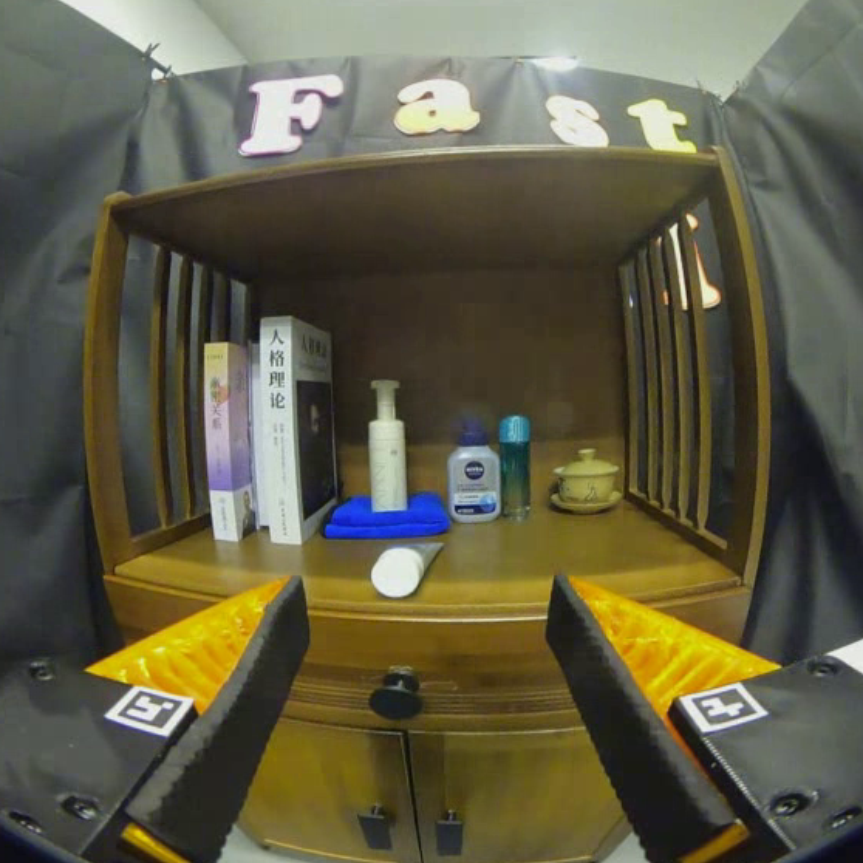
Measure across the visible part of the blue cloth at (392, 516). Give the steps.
True span ≈ 13.1 cm
Edge pixels: (327, 521), (446, 513)
Apparent span = √((446 - 327)² + (521 - 513)²) = 119 px
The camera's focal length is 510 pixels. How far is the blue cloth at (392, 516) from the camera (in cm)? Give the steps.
Depth = focal length · true span / apparent span = 510 · 13.1 / 119 = 56.1 cm
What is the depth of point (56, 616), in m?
0.655
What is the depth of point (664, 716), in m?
0.068
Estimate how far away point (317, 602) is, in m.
0.348
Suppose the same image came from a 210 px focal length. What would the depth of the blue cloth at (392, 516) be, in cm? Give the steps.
Depth = focal length · true span / apparent span = 210 · 13.1 / 119 = 23.1 cm
